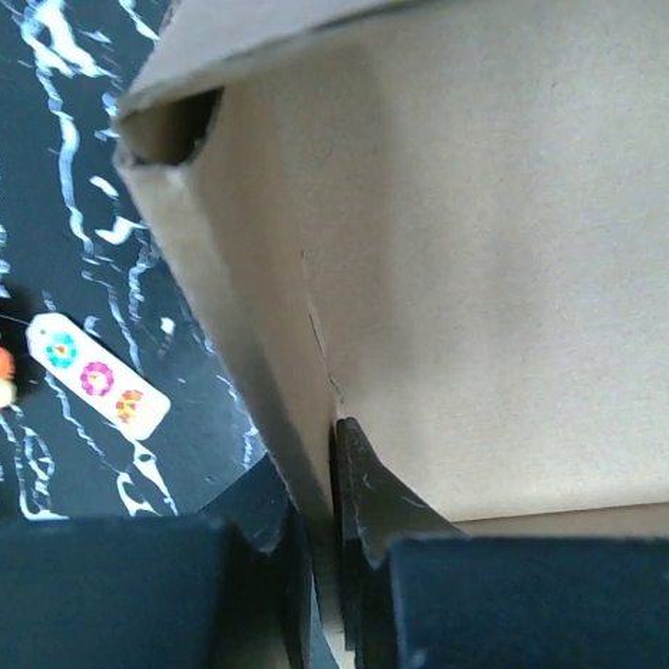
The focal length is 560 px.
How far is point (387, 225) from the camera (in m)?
0.155
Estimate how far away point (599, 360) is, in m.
0.174
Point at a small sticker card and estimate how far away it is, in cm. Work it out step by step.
Location: (99, 378)
Edges: (30, 324), (157, 425)
Size in the image = √((157 − 30)² + (425 − 324)²) = 162 px
Actual size ≈ 7.7 cm
Distance from the camera = focal length × actual size ÷ size in the image = 560 × 7.7 ÷ 162 = 26.6 cm
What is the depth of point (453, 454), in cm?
19.3
